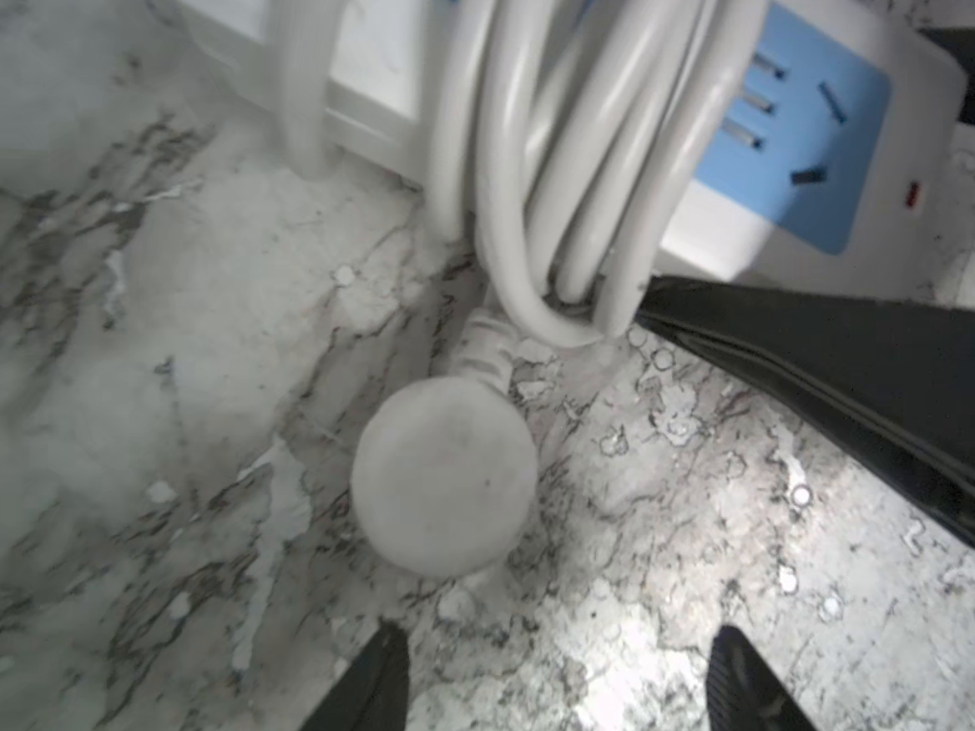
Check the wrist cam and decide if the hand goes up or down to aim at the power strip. up
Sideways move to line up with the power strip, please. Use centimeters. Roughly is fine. right: 4 cm
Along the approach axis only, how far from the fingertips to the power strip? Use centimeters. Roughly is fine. ~3 cm
